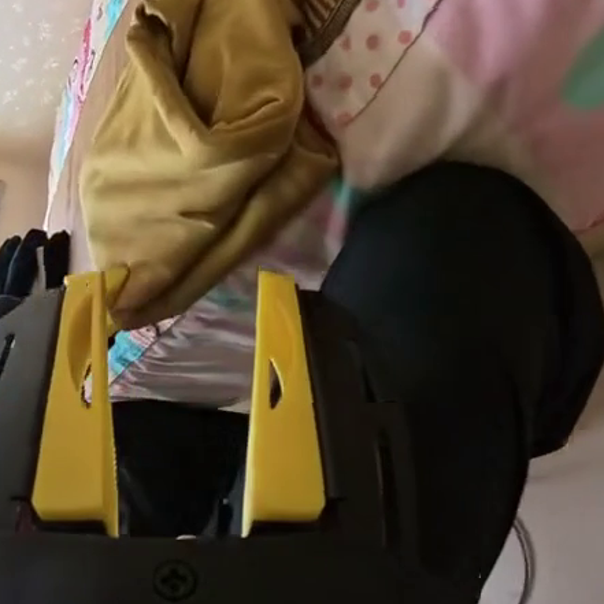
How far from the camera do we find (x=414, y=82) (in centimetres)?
19.3

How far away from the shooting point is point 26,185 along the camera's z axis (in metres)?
1.979

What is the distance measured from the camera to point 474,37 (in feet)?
0.543

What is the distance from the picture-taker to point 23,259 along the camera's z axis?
2.604ft

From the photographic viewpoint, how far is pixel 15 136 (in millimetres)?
1837

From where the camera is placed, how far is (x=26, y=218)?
193.4 centimetres

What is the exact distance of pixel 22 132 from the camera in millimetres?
1837

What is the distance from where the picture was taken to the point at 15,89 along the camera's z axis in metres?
1.561

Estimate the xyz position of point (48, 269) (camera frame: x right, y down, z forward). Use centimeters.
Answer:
(-65.1, -8.3, 84.3)

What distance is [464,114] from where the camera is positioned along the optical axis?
0.614ft

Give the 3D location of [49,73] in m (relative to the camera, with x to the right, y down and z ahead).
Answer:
(-1.308, -1.299, 1.566)
